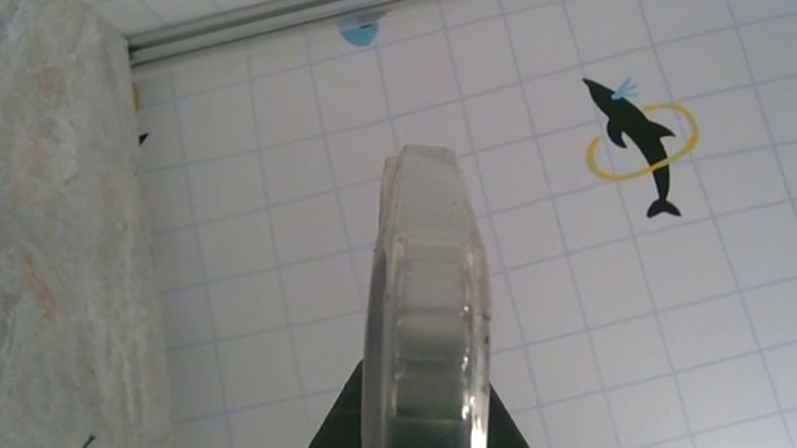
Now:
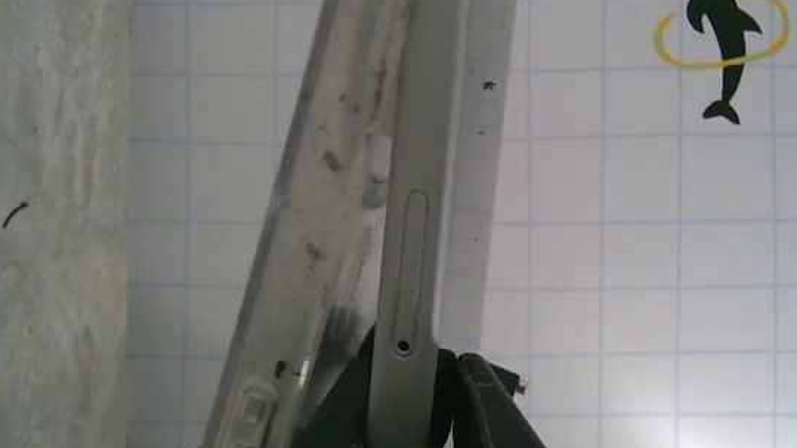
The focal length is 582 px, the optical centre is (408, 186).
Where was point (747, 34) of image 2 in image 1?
[663, 140]
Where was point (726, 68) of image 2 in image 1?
[655, 171]
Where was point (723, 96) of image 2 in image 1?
[660, 195]
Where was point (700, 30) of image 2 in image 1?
[623, 146]
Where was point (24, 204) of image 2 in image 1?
[91, 438]
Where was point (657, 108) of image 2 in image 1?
[606, 219]
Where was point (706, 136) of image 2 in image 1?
[655, 232]
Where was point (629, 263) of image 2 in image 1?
[622, 361]
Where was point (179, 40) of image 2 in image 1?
[194, 256]
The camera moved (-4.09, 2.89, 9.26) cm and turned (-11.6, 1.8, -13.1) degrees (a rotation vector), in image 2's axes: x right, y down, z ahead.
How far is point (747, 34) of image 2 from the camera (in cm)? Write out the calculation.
Same point in image 1: (663, 140)
Lens distortion: small
Without the rotation = (663, 140) rotated by (11.6, -1.8, 13.1) degrees = (665, 79)
Shift in x = 665 - 747 = -82 px
Pixels from centre = 665 - 408 = 257 px
Depth = (focal length * move right - pixels from centre * move ahead) / shift = (582 * (-4.09) - 257 * 9.26) / (-82) = (-2380.38 - 2379.82) / (-82) = -4760.2 / (-82) = 58.1 cm
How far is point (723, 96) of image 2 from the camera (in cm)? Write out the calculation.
Same point in image 1: (660, 195)
Lens distortion: small
Without the rotation = (660, 195) rotated by (11.6, -1.8, 13.1) degrees = (645, 133)
Shift in x = 645 - 723 = -78 px
Pixels from centre = 645 - 408 = 237 px
Depth = (focal length * move right - pixels from centre * move ahead) / shift = (582 * (-4.09) - 237 * 9.26) / (-78) = (-2380.38 - 2194.62) / (-78) = -4575 / (-78) = 58.7 cm
